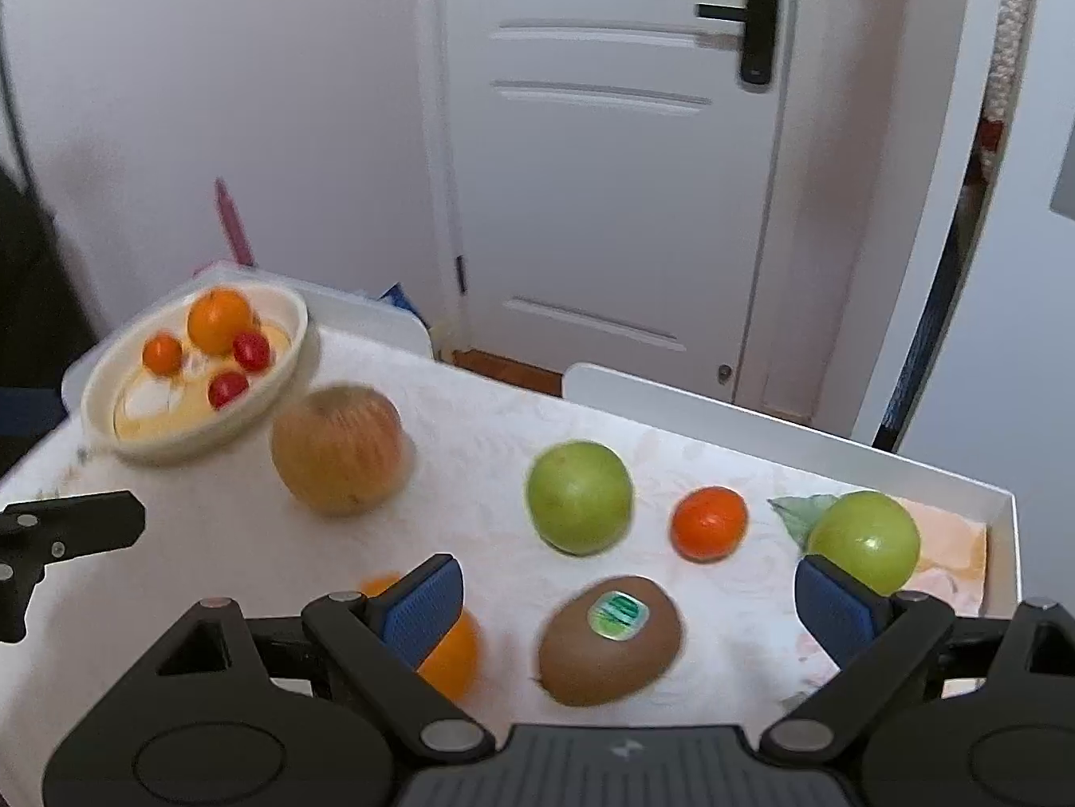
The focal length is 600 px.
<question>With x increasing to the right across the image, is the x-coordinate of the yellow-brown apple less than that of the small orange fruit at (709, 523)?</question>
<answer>yes</answer>
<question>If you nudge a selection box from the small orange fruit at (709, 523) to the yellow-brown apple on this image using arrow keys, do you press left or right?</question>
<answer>left</answer>
